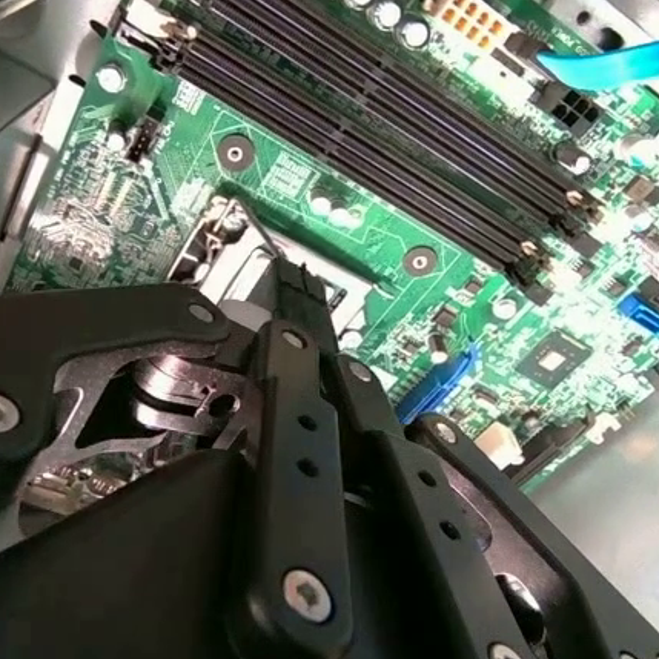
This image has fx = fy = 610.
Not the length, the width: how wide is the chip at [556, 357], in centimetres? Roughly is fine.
~2 cm

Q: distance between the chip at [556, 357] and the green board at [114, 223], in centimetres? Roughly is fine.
~18 cm

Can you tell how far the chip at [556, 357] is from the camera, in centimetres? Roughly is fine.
~24 cm

